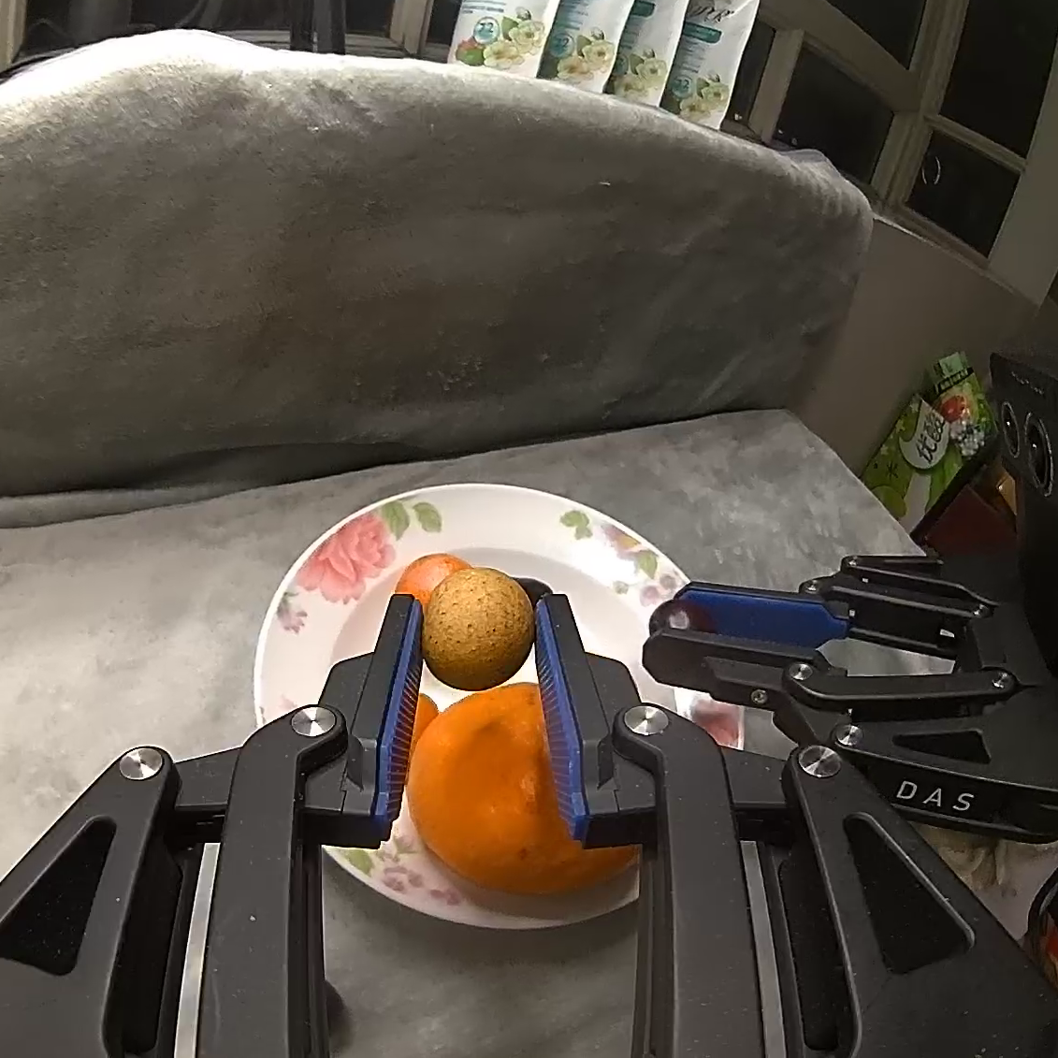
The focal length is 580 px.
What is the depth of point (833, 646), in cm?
25.1
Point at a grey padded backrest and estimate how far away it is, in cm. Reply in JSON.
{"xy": [154, 253], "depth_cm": 17.6}
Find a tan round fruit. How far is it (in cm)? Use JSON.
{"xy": [477, 620], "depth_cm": 11.3}
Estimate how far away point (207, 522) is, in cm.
24.5
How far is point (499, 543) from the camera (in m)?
0.247
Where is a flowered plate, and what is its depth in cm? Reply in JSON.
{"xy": [612, 574], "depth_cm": 24.1}
